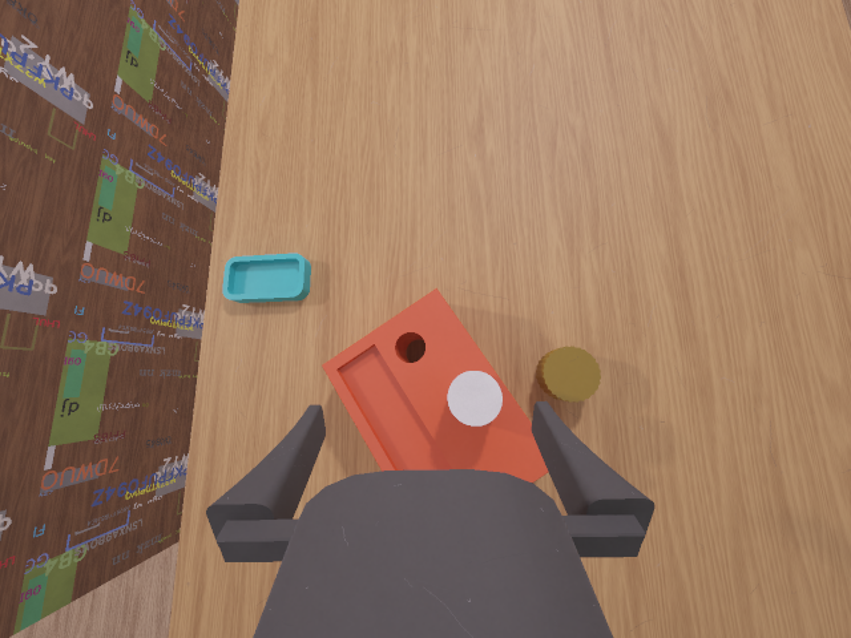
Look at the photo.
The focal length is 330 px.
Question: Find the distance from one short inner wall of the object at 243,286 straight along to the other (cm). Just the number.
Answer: 6.9

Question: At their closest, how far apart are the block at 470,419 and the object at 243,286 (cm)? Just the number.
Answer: 7.6

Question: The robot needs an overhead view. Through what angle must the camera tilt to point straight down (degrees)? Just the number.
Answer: 12

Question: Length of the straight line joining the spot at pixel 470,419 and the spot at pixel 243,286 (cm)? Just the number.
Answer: 24.7

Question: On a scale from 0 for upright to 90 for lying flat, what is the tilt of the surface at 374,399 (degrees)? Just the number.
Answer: 90

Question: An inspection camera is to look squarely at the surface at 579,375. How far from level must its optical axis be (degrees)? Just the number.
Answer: 90

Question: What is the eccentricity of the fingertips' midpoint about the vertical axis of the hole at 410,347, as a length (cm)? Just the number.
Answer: 4.5

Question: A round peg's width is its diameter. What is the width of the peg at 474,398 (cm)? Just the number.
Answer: 3.3

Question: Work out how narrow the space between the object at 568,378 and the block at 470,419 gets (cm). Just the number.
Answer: 2.6

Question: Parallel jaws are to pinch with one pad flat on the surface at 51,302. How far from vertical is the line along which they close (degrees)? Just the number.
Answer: 90

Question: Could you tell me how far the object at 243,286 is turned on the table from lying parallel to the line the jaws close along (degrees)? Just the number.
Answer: 0

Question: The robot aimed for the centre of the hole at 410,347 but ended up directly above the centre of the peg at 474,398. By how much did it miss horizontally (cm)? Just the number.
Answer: 5.6

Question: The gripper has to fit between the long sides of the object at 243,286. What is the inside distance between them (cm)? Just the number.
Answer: 3.2

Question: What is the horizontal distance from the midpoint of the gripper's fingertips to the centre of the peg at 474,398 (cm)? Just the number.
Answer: 2.1

